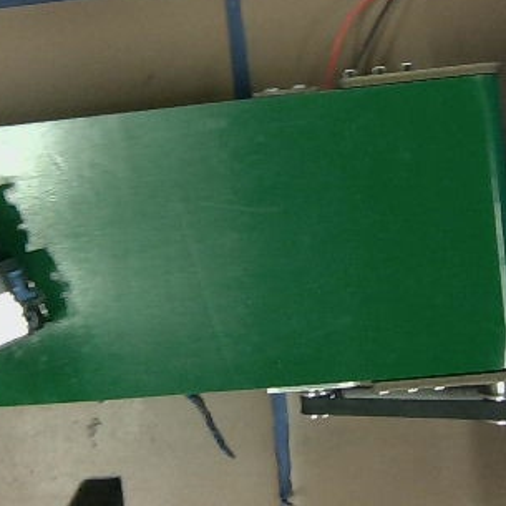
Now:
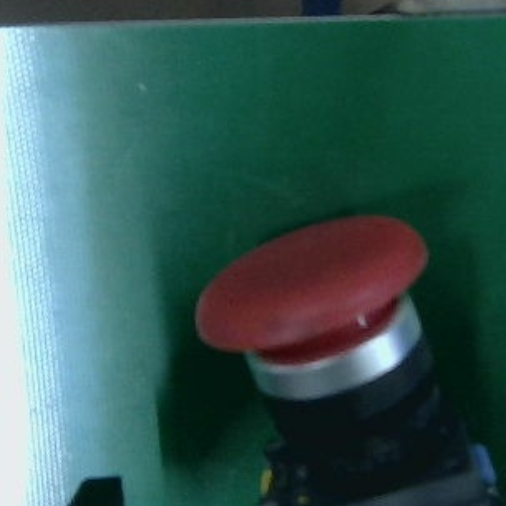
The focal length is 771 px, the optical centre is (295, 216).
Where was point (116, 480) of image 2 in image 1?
on the gripper
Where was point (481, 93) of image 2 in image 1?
[286, 123]
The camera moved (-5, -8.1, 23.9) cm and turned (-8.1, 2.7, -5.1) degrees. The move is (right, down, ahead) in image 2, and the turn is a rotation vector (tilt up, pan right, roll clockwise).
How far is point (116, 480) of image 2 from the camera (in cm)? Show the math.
Same point in image 1: it moves with the camera, so can't triangulate
Depth ≈ 14.2 cm
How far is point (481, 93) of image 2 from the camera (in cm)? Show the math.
Same point in image 1: (286, 123)
Lens distortion: small
Corrected for the turn = (286, 123) rotated by (8.1, -2.7, 5.1) degrees = (262, 8)
Parallax in x = 262 - 481 = -219 px
Pixels from centre = 262 - 295 = -33 px
Depth = (focal length × move right - pixels from centre × move ahead) / parallax = (771 × (-5) - (-33) × 23.9) / (-219) = (-3855 - (-788.7)) / (-219) = -3066.3 / (-219) = 14.0 cm
